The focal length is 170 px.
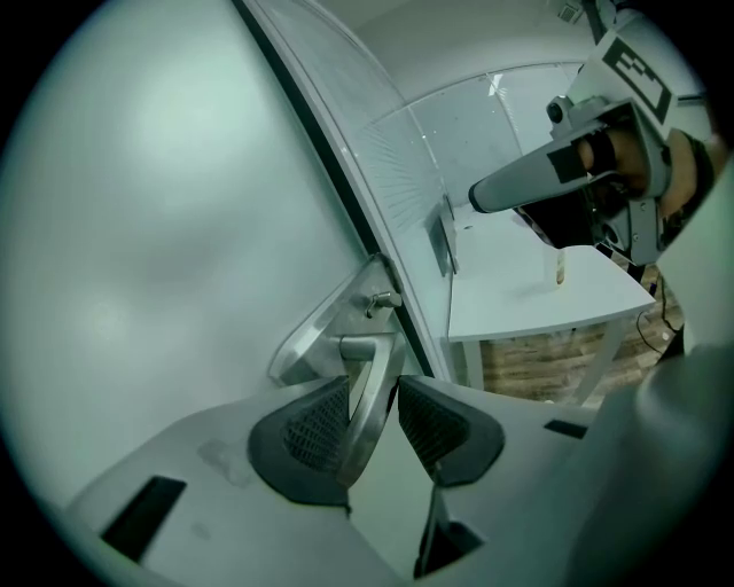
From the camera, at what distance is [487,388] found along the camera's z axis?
3.220ft

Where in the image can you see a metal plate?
[334, 326]
